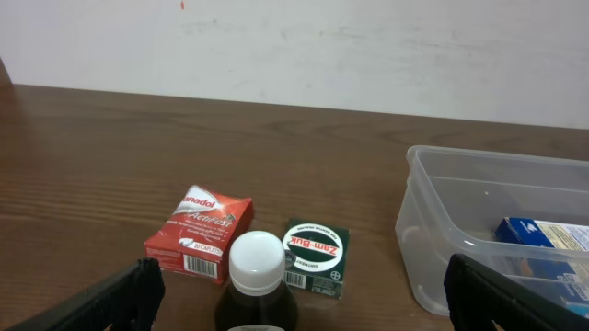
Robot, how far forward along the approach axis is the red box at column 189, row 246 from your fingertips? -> 0.126 m
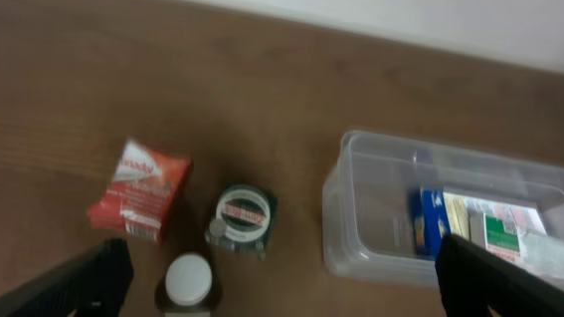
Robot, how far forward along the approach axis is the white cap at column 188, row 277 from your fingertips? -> 0.081 m
